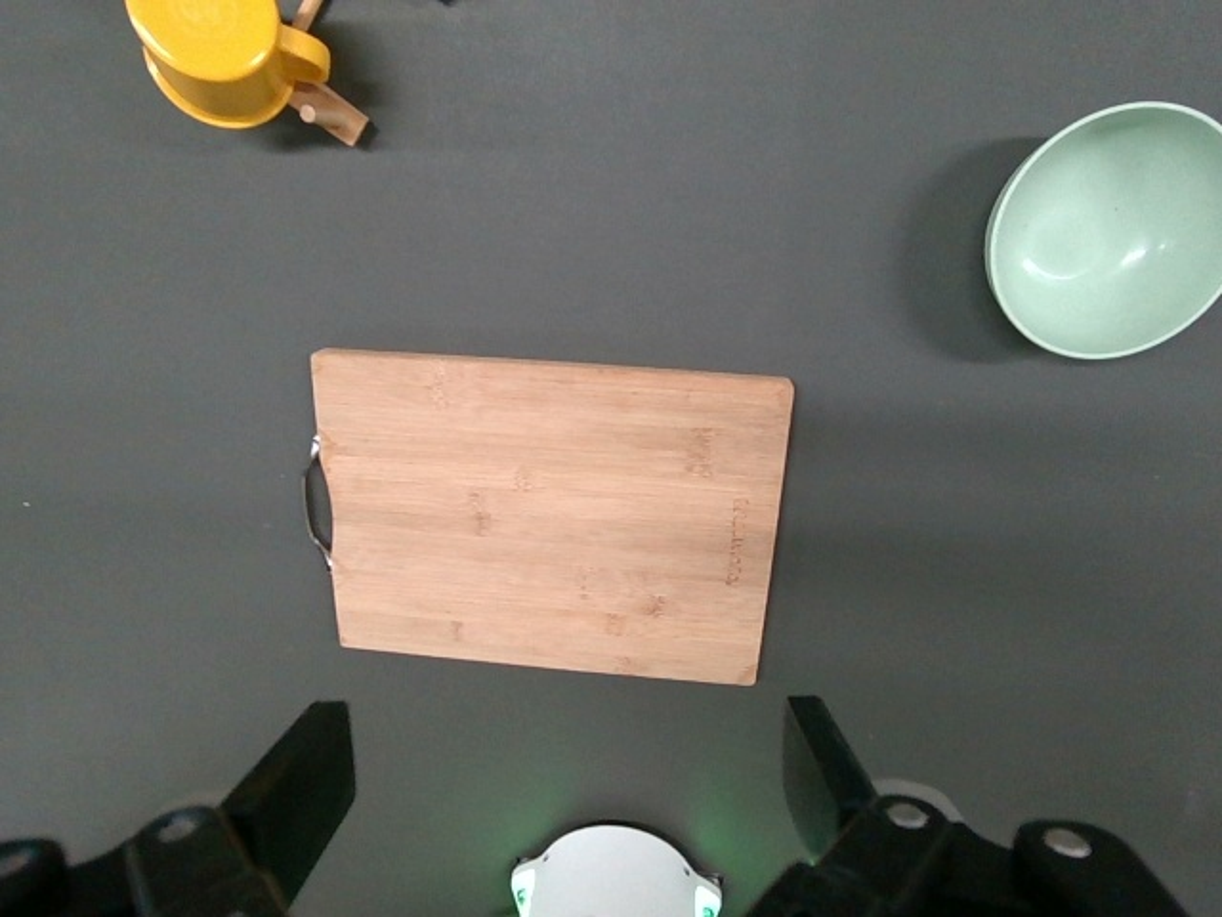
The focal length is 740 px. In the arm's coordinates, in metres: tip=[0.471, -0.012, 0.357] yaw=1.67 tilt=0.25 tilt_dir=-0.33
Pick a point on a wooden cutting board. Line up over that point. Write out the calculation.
Wooden cutting board: pixel (554, 514)
Where the gripper would land: (654, 396)
Gap right in the image ≈ -0.072 m
Gap up in the image ≈ -0.086 m
Image right, in the arm's axes = (cos(yaw), sin(yaw)) = (cos(1.67), sin(1.67)) = (-0.099, 0.995)
Image up, in the arm's axes = (-sin(yaw), cos(yaw)) = (-0.995, -0.099)
Move = gap right × image right + gap up × image up = -0.072 × (-0.099, 0.995) + (-0.086) × (-0.995, -0.099) = (0.093, -0.063) m
New position = tip + move = (0.471, -0.012) + (0.093, -0.063) = (0.564, -0.075) m
Length of the move = √(0.093² + (-0.063)²) = 0.112 m
Lined up before moving (within 0.02 m)? 0.112 ≥ 0.02, so no
